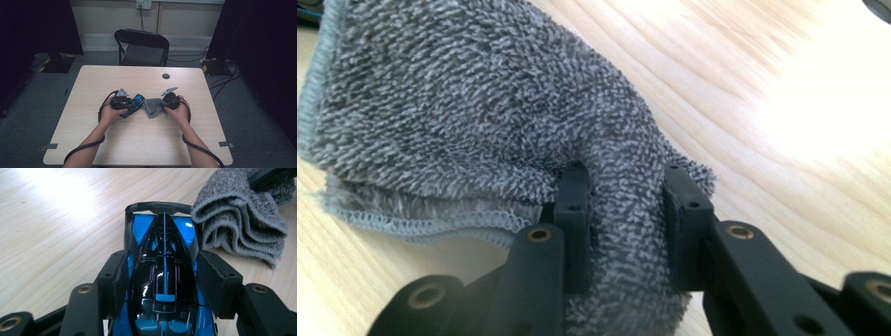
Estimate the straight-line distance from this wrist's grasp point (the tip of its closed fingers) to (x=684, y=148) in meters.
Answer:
0.044

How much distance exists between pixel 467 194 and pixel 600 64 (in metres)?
0.050

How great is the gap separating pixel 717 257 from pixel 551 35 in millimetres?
67

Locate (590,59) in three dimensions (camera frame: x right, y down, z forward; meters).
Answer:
(-0.001, -0.029, 0.083)

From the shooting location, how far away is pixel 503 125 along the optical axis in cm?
7.9

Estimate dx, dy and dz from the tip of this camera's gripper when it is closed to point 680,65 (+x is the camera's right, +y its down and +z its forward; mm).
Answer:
(35, -58, 41)

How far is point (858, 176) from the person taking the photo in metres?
0.145

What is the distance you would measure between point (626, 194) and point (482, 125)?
0.133ft

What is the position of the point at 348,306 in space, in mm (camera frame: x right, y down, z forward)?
(-84, 48, 104)

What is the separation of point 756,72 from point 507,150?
0.457ft

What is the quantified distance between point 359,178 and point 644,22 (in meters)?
0.143

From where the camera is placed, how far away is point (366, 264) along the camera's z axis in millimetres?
109

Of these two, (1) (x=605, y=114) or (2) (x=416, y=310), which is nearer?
(2) (x=416, y=310)

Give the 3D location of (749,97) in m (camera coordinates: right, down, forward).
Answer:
(0.078, -0.035, 0.152)

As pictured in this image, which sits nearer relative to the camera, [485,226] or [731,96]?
[485,226]

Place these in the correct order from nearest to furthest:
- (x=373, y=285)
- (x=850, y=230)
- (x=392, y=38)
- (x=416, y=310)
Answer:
(x=416, y=310), (x=392, y=38), (x=373, y=285), (x=850, y=230)

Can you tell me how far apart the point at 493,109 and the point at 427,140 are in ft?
0.060

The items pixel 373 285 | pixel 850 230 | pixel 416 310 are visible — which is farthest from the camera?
pixel 850 230

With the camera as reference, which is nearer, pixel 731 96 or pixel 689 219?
pixel 689 219

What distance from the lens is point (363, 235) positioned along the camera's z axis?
111 millimetres

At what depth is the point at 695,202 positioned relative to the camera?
72 millimetres

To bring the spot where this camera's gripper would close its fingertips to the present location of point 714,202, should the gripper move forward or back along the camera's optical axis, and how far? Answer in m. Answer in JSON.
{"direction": "forward", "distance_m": 0.019}

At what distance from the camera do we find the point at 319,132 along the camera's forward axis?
7.3 cm

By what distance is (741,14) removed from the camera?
0.557 feet

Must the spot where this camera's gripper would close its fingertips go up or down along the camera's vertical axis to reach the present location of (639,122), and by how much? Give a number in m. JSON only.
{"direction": "up", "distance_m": 0.019}

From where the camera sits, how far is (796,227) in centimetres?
13.2

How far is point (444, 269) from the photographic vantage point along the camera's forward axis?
0.108 m
